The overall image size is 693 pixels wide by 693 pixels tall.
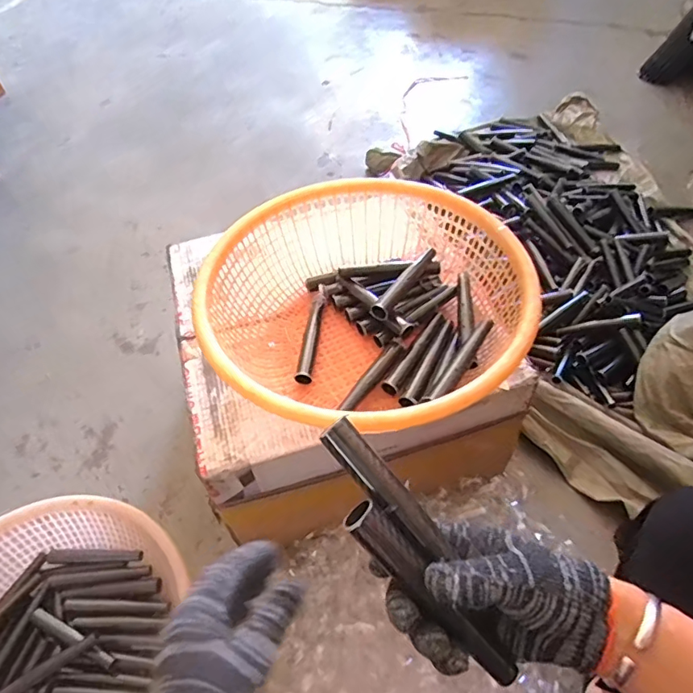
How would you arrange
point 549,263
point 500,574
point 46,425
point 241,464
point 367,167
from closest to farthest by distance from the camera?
point 500,574 → point 241,464 → point 46,425 → point 549,263 → point 367,167

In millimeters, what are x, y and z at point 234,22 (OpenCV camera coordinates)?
(-427, -1242, 1994)

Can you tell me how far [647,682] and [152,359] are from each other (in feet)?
3.197

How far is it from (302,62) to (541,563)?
6.227 ft

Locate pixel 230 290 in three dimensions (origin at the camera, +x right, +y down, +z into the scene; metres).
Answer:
(-0.158, -0.076, 0.704)

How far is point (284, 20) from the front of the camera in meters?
1.983

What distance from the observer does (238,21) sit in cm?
199.8

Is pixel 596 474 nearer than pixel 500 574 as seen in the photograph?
No

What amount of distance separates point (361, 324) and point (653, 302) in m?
0.660

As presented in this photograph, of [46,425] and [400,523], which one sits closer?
[400,523]

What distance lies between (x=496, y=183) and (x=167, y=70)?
1.251m

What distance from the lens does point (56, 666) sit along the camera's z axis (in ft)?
2.299

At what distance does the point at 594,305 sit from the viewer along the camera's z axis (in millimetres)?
1003

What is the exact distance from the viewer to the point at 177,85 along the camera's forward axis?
1.737m

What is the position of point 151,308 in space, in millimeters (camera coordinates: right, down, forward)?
(-435, -85, 1163)

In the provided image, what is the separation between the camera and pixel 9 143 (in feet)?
5.246

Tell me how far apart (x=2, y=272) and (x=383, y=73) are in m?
1.328

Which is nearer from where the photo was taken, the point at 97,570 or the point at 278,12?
the point at 97,570

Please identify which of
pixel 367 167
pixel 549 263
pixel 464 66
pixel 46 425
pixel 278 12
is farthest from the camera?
pixel 278 12

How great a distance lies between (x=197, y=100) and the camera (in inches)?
66.50

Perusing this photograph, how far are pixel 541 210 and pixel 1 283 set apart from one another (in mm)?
1263

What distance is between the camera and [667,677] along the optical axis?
0.307 m

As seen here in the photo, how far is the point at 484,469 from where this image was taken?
89.2cm
